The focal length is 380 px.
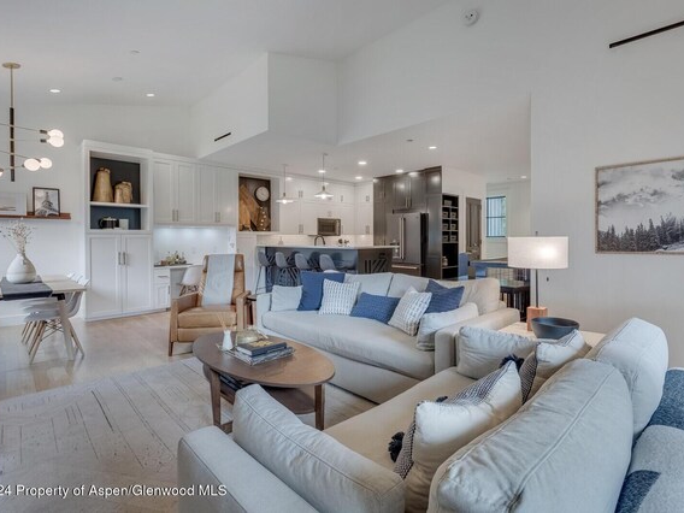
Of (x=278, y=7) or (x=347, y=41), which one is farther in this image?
(x=347, y=41)

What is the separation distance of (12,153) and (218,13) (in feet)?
12.0

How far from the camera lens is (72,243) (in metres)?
6.12

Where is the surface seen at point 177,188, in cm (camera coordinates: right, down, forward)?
(-290, -120, 685)

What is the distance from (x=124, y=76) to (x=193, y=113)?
1942 mm

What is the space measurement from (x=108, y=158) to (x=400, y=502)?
7.08 m

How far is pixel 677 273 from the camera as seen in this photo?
3000mm

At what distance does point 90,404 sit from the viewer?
114 inches

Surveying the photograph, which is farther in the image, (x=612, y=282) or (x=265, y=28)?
(x=265, y=28)

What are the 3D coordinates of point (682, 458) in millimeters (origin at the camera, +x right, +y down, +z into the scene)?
(840, 498, 919)

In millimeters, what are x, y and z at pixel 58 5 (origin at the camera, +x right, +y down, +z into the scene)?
(-2482, -2201, 3428)

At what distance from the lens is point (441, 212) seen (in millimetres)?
7302

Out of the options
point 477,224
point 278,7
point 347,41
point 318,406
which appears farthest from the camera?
point 477,224

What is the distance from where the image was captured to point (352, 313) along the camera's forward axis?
12.0ft

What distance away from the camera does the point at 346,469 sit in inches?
35.1

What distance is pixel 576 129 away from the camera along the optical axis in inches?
136

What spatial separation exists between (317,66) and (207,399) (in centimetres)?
460

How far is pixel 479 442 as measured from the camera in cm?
78

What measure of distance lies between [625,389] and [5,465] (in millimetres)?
2948

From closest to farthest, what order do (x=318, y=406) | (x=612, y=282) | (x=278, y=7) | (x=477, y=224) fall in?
1. (x=318, y=406)
2. (x=612, y=282)
3. (x=278, y=7)
4. (x=477, y=224)

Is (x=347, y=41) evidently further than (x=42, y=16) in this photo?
Yes

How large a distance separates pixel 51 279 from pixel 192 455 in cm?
476

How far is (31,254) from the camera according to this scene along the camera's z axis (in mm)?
5758
